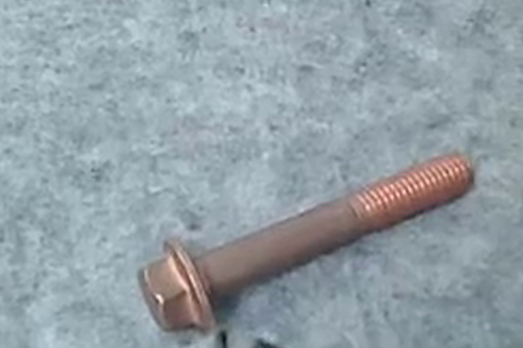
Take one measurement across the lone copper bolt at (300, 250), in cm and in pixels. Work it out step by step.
Physical size ≈ 6.5 cm
Endpoints: (146, 300), (449, 203)
Apparent size = √((449 − 146)² + (300 − 203)²) = 318 px
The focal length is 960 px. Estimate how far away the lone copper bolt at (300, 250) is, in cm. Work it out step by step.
Depth = focal length × physical size / apparent size = 960 × 6.5 / 318 = 19.6 cm
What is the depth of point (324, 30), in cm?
22.3
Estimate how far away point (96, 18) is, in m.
0.225
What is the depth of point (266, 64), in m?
0.218
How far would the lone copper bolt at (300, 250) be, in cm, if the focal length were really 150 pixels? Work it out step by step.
Depth = focal length × physical size / apparent size = 150 × 6.5 / 318 = 3.1 cm
